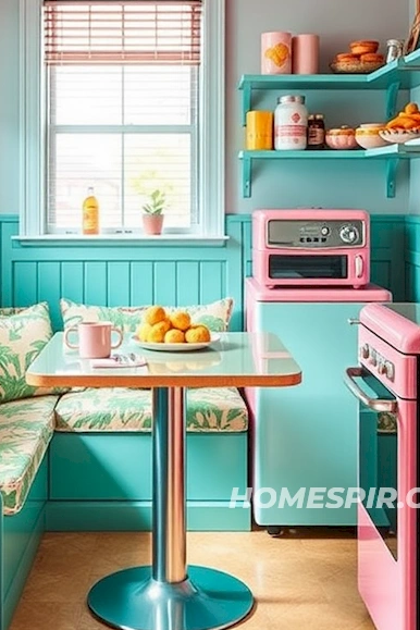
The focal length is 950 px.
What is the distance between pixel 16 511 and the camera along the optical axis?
2.96 meters

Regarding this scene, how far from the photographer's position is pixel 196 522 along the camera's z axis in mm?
3866

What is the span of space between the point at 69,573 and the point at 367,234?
1753 mm

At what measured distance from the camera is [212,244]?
4353 millimetres

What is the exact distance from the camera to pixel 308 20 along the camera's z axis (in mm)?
4284

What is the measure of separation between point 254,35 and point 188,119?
48 centimetres

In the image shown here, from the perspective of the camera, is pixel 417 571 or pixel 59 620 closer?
pixel 417 571

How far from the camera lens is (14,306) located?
436cm

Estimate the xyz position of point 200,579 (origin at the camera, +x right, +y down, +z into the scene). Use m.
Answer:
(-0.03, 0.90, 3.31)

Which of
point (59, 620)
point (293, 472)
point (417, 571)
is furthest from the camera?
point (293, 472)

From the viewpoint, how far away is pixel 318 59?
421cm

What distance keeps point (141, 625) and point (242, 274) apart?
1.86 m

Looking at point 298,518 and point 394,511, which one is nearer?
point 394,511

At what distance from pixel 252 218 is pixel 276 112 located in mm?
476

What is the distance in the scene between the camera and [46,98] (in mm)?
4309

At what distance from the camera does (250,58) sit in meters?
4.30

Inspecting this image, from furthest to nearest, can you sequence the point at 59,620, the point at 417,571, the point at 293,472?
the point at 293,472
the point at 59,620
the point at 417,571

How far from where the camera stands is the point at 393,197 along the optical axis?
14.4ft

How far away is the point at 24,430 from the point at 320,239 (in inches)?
55.3

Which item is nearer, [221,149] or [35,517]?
[35,517]

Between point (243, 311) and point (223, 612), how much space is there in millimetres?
1632

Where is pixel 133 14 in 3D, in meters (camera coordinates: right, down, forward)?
(-0.35, -1.38, 4.28)

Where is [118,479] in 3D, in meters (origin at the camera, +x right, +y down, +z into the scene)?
(-0.37, 0.66, 3.86)
